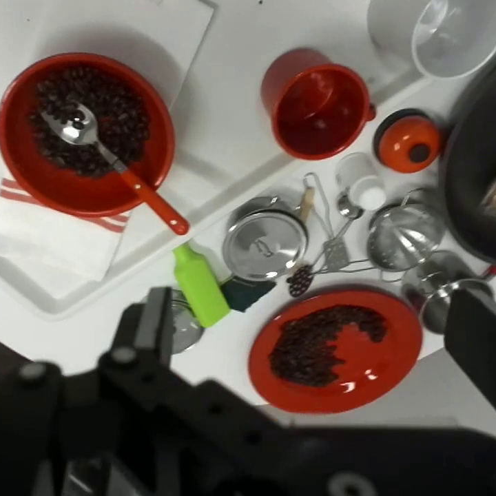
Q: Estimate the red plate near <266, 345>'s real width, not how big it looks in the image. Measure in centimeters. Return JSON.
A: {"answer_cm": 23.8}
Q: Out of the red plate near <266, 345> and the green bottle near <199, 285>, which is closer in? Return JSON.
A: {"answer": "green bottle"}
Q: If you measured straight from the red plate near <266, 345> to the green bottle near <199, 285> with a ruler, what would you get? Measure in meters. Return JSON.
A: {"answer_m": 0.152}
